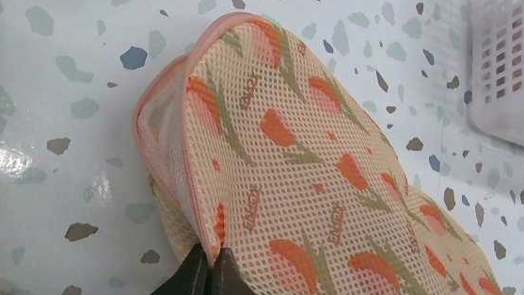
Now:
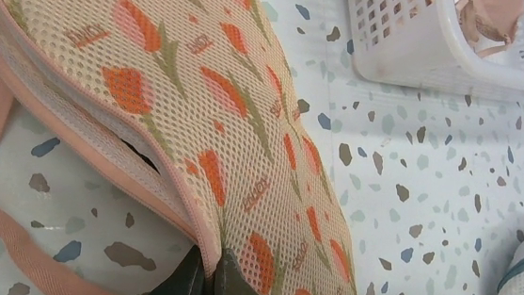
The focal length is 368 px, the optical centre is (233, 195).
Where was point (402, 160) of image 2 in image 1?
[502, 217]
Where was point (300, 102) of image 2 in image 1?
[414, 140]
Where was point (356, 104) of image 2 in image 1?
[465, 152]
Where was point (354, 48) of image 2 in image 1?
[472, 98]
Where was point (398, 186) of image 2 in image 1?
[496, 242]
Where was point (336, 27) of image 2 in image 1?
[456, 77]
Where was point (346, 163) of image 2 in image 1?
[449, 208]
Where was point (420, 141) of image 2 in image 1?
[523, 203]
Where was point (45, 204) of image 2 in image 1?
hidden
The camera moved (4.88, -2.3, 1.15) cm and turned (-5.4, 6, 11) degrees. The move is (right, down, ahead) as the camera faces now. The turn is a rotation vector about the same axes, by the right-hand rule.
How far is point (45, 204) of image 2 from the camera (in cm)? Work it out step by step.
Same point in image 1: hidden, so can't triangulate
Depth ≈ 19.2 cm
